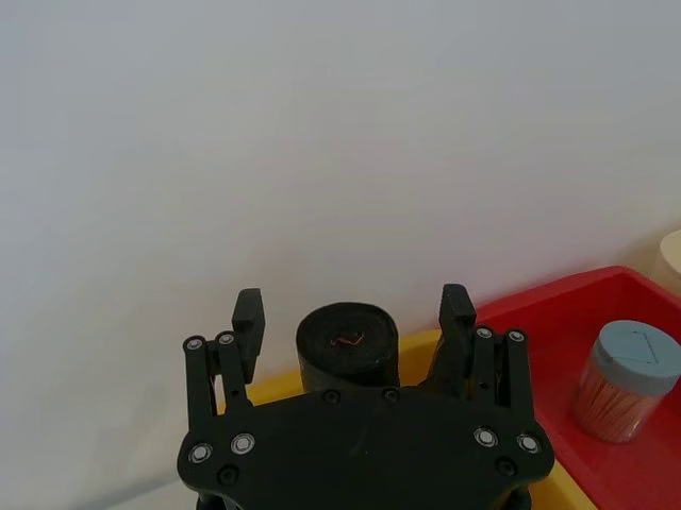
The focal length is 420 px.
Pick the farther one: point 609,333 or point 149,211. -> point 609,333
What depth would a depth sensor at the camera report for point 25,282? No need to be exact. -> 20 centimetres
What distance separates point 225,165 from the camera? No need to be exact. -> 22 centimetres
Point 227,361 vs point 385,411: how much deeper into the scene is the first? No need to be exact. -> 3 centimetres
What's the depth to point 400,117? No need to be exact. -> 24 centimetres
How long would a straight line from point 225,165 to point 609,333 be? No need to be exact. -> 28 centimetres
